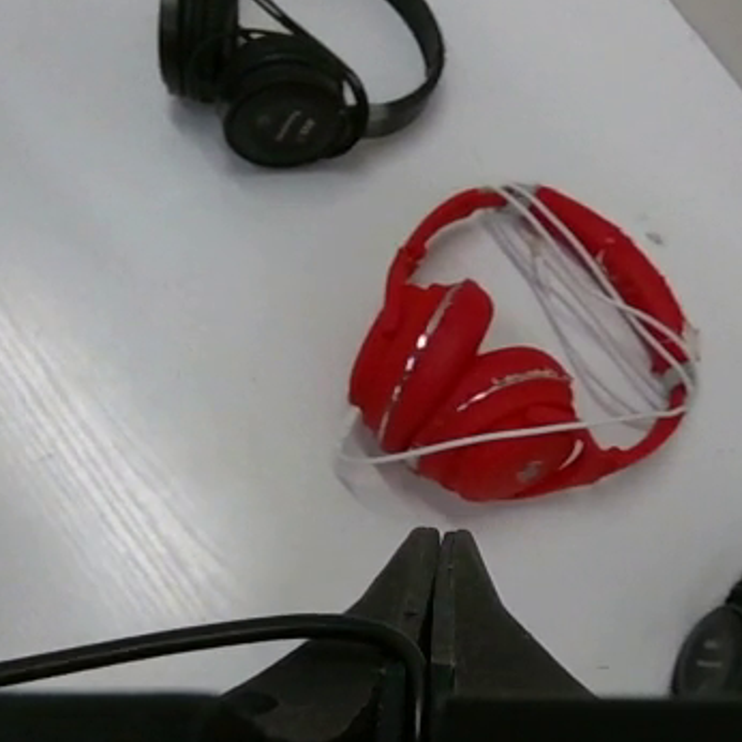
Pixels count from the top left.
Reading this photo right to left, which comes first, the ear cup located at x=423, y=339 or the headphones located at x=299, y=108? the ear cup
If the ear cup and the headphones were accidentally swapped, on which side of the headphones would the ear cup then be, left or right? left
If this photo were flipped upside down, would the headphones appear below the ear cup? yes
